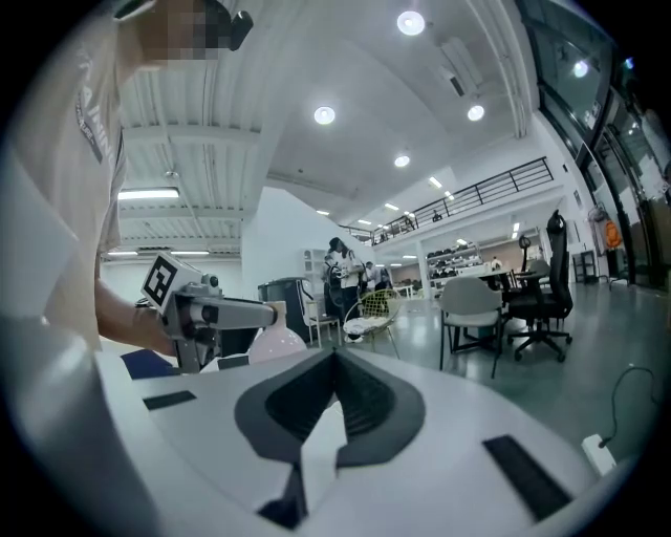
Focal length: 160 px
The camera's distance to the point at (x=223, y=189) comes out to 210 cm.
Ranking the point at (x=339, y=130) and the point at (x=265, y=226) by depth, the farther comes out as the point at (x=339, y=130).
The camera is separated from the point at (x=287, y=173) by 536 cm.
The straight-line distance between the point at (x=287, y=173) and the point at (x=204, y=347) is 667 cm.
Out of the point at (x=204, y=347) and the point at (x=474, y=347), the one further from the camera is the point at (x=474, y=347).
